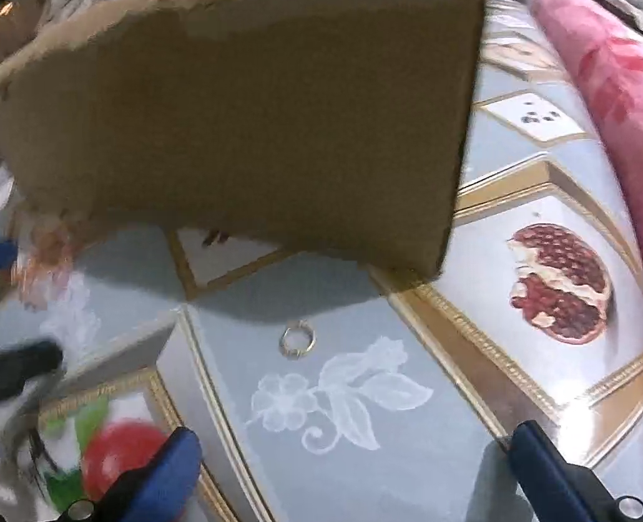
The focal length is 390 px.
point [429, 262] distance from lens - 0.142 m
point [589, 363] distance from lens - 0.114 m
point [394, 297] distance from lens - 0.145 m
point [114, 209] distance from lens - 0.195 m
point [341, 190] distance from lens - 0.129 m
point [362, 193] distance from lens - 0.127 m
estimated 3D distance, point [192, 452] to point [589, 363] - 0.142 m
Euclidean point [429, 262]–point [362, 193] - 0.039 m
